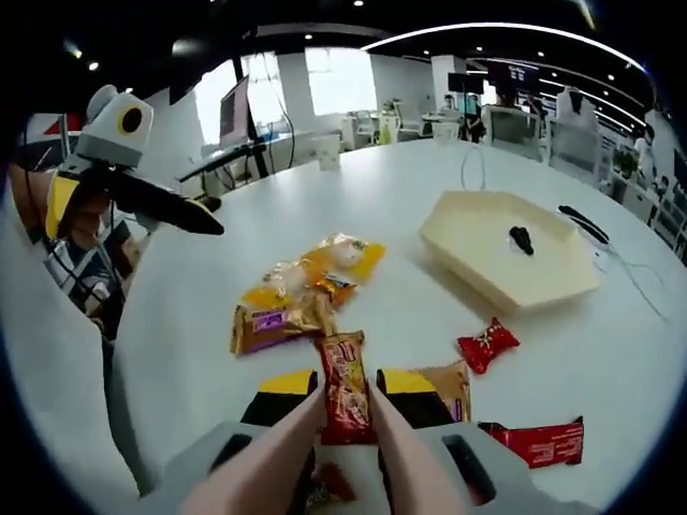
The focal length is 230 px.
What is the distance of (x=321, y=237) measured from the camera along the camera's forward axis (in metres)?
0.270

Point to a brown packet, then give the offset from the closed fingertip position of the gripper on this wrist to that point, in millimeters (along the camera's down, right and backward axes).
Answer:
[446,387], offset (13, 44, 22)

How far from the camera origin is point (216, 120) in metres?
2.861

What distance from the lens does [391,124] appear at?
10.285ft

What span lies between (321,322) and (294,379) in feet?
0.228

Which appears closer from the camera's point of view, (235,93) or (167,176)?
(235,93)

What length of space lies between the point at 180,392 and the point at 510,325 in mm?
266

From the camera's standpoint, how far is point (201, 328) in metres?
0.177

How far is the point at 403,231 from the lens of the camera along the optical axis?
0.259 m

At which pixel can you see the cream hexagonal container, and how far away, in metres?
(505, 252), 0.195 metres

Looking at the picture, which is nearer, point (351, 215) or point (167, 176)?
point (351, 215)

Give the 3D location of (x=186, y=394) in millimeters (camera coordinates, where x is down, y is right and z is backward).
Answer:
(101, -126, -123)

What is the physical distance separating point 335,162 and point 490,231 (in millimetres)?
410

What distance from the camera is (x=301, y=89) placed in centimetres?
349.4

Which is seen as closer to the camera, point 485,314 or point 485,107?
point 485,314

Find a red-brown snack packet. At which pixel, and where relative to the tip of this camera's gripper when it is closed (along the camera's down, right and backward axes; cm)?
(344,388), offset (1.6, -1.3, 1.0)

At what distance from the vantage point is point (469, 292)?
0.172m

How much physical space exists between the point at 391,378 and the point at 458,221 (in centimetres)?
22.2

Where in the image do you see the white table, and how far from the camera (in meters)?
[215, 279], 0.235 meters

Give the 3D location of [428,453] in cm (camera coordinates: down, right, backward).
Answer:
(5.0, 2.2, -4.2)

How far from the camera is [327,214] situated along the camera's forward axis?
1.045 ft
